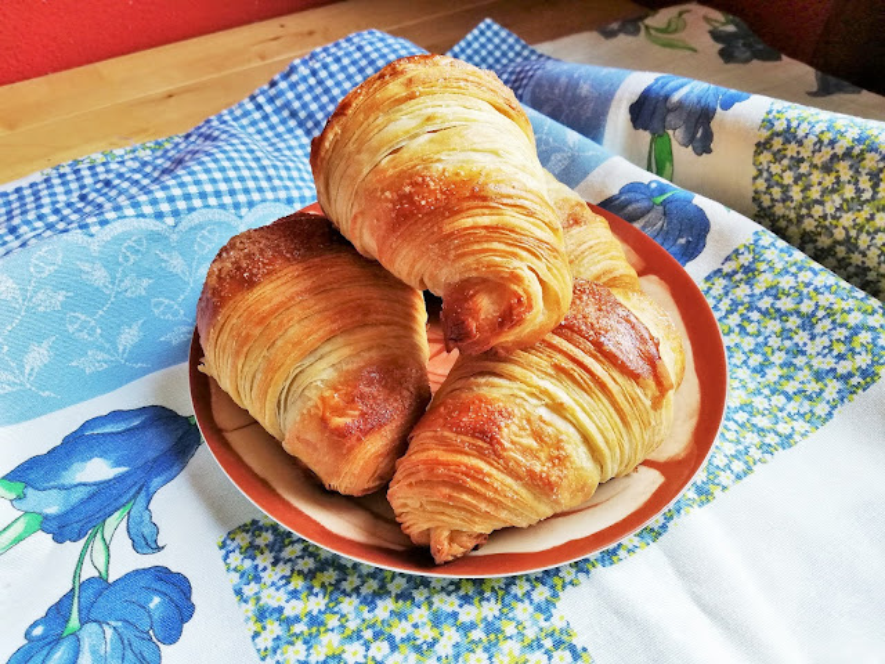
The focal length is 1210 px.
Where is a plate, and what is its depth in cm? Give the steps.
Position in the image: (505, 545)
Opposite edges: (256, 504), (721, 404)
Size in the image = sqrt((721 - 256)^2 + (504 - 404)^2) = 476 px
True size: about 18.5 cm
Distance = focal length * true size / size in the image = 1210 * 18.5 / 476 = 47.0 cm
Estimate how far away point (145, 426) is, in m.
0.520
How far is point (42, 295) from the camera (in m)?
0.556
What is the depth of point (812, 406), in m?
0.522
